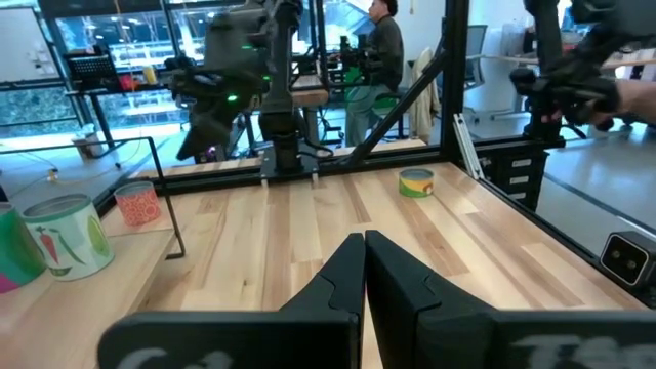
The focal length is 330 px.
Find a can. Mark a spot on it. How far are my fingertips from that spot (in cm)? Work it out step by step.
Where the fingertips would meet: pixel (361, 246), depth ~ 11.0 cm
Can: pixel (63, 220), depth ~ 34.8 cm
Forward = object depth - fingertip depth = 34.8 - 11.0 = 23.8 cm
Right of the fingertips ~ -29.4 cm
Down from the fingertips ~ 1.6 cm
Straight-line distance = sqrt(forward**2 + right**2 + down**2) = sqrt(23.8**2 + (-29.4)**2 + 1.6**2) = 37.9 cm
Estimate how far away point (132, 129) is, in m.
3.446
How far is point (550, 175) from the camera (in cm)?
274.7
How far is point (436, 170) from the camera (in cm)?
71.3
